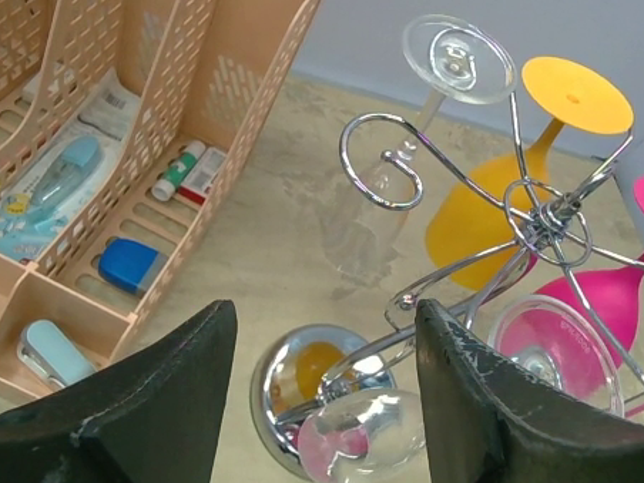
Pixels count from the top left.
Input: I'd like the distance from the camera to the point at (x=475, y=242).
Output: 40.6 cm.
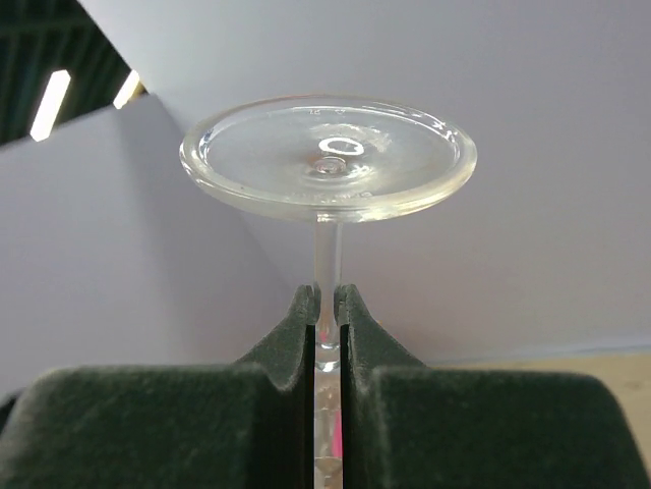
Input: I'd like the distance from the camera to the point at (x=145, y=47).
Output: 92.3 cm.
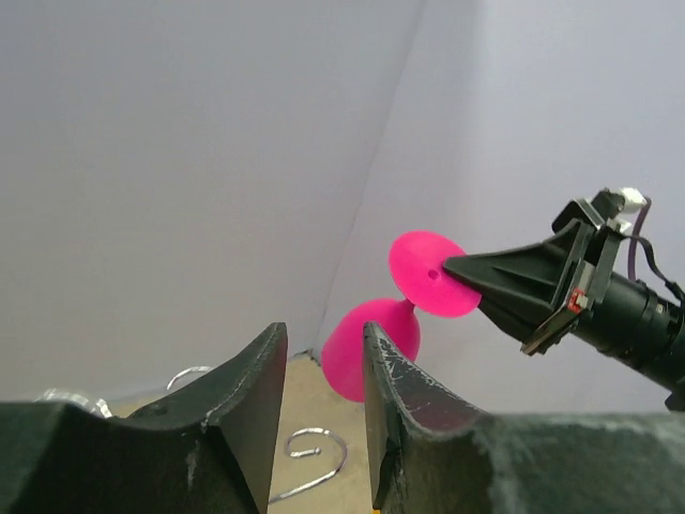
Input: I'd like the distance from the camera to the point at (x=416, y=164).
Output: 88.6 cm.
